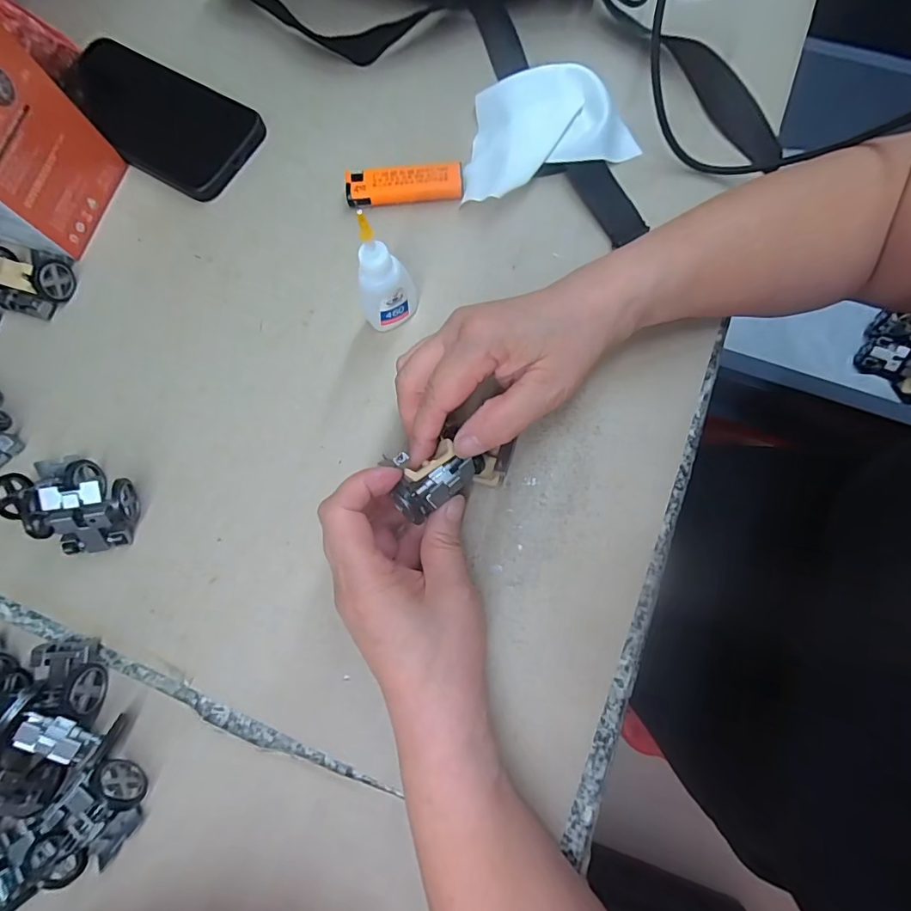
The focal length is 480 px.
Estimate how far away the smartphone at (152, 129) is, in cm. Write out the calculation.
Edges: (64, 72), (247, 162)
Actual size across the line of sight ≈ 15.3 cm
Size in pixels = √((247 - 64)² + (162 - 72)²) = 204 px
Depth = focal length × actual size / size in pixels = 480 × 15.3 / 204 = 36.0 cm
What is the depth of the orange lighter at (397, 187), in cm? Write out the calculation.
Edges: (345, 191), (463, 181)
Actual size across the line of sight ≈ 8.2 cm
Size in pixels = √((463 - 345)² + (191 - 181)²) = 118 px
Depth = focal length × actual size / size in pixels = 480 × 8.2 / 118 = 33.4 cm
